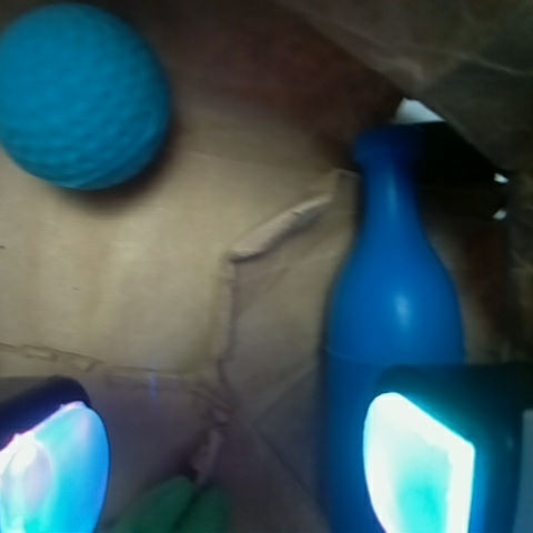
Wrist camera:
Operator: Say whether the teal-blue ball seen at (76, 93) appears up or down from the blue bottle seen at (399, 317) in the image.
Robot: Up.
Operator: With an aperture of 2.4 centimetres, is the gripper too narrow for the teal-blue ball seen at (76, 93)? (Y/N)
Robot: Y.
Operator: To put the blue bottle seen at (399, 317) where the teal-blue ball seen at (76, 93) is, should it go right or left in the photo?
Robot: Left.
